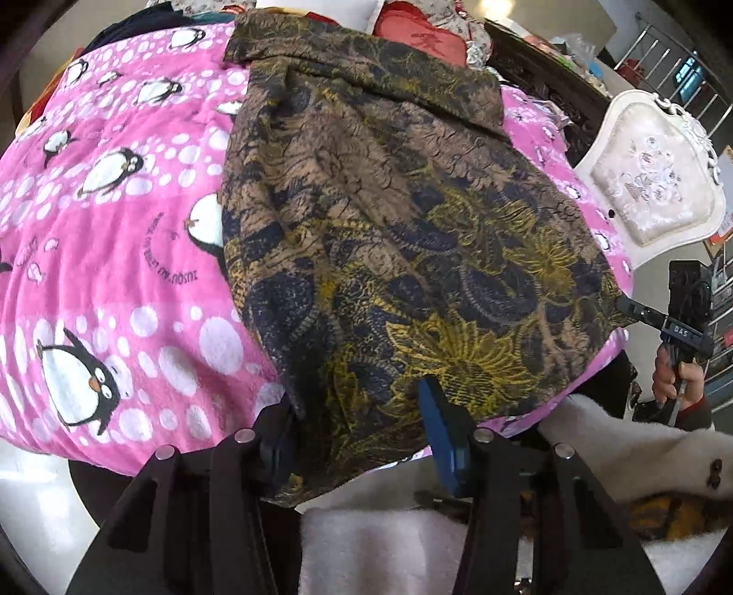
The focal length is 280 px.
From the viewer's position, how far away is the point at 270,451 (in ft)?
0.235

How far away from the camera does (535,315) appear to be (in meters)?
0.183

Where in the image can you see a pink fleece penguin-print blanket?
(115, 275)

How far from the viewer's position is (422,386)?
108 mm

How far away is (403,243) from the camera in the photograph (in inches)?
6.36

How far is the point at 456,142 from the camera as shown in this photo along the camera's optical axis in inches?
10.43

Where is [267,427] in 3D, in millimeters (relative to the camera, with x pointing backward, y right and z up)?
(-82, -31, -39)

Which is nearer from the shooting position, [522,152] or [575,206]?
[575,206]

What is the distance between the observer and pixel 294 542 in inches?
6.14

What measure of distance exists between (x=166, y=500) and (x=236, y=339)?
75 mm

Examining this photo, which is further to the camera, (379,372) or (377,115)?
(377,115)

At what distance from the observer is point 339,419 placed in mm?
109

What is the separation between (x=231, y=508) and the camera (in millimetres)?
47

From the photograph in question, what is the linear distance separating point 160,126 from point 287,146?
0.406 feet

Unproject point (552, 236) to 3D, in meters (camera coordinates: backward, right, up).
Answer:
(-0.235, 0.193, 0.073)

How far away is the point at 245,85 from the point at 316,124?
131mm

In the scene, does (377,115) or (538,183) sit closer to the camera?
(377,115)

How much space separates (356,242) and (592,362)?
246 mm
